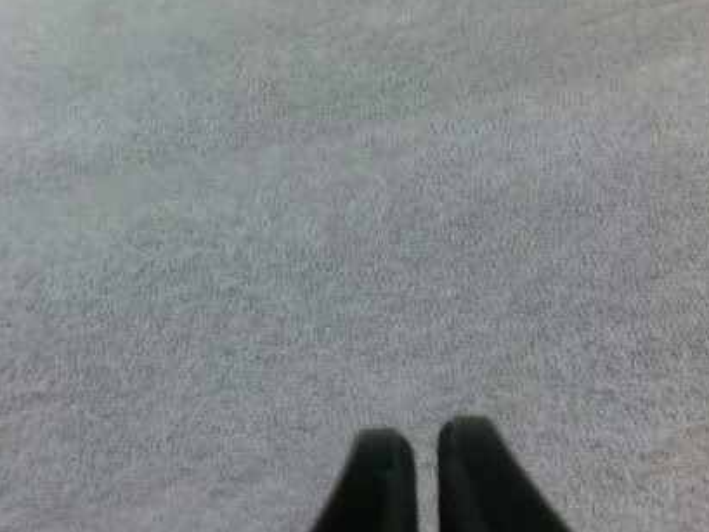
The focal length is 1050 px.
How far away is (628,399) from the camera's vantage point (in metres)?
0.386

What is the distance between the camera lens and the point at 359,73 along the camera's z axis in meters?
0.552

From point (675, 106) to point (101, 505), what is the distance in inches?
12.36

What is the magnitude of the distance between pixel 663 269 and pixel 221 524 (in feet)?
0.661

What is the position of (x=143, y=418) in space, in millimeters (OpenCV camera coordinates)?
(-81, 59, 410)

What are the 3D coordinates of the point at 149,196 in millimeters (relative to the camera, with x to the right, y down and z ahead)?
(-97, -33, 502)

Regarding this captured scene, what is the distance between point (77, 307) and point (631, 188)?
0.247 m

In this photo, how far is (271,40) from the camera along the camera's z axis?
1.917ft

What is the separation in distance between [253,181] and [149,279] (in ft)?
0.239

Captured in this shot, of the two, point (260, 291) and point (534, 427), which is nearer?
point (534, 427)

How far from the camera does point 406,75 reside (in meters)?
0.545

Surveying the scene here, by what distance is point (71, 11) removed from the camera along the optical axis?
2.076 ft

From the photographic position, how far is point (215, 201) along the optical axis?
19.46 inches

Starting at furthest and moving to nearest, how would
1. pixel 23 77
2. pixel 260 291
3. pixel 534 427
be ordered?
pixel 23 77, pixel 260 291, pixel 534 427

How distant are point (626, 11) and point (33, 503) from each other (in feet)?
1.257

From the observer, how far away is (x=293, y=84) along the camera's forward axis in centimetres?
55.3

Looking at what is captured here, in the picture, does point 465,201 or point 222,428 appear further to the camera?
point 465,201

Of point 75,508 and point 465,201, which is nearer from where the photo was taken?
point 75,508

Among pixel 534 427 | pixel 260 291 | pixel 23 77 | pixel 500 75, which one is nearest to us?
pixel 534 427

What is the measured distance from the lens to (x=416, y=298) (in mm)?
434

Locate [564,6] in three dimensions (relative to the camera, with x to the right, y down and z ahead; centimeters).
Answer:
(11.4, -14.1, 57.0)

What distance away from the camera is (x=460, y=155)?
495 millimetres

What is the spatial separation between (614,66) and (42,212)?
0.289 meters
